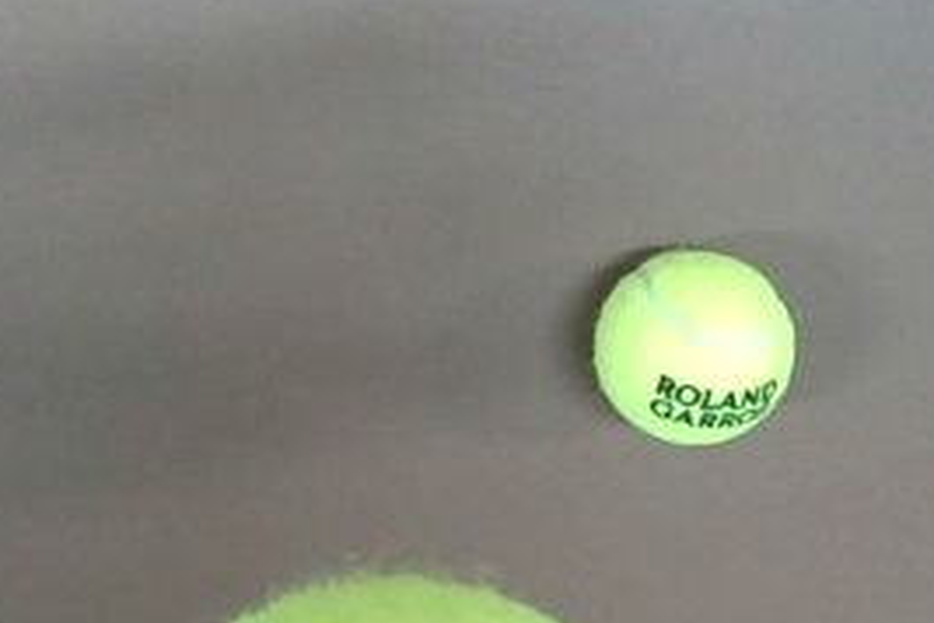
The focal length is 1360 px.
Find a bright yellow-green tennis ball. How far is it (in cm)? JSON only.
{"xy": [694, 330], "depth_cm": 43.9}
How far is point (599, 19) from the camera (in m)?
0.467
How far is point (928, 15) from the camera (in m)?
0.465
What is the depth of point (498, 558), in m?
0.528
